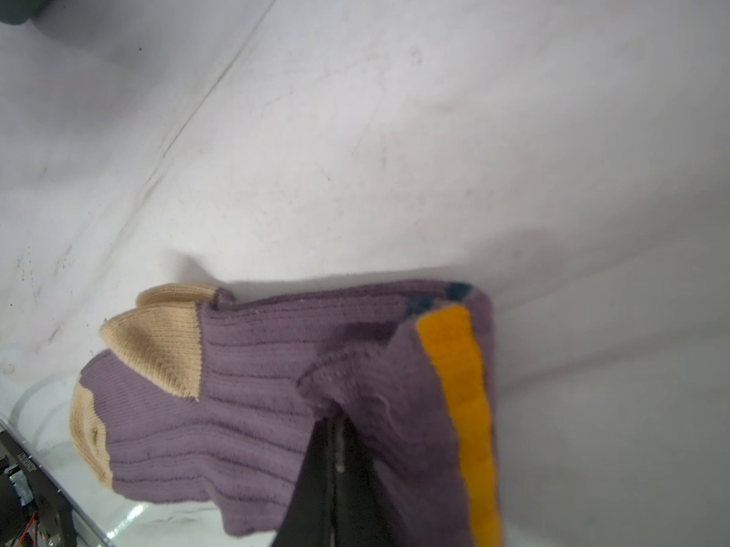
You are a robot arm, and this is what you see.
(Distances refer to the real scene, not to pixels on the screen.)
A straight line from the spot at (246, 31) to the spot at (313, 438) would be 118 mm long.
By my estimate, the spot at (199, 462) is 132 mm from the camera.
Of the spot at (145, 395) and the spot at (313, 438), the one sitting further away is the spot at (145, 395).
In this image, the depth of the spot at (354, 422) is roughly 87 mm.
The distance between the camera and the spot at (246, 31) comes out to 92 mm.
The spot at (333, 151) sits 89 mm from the camera.
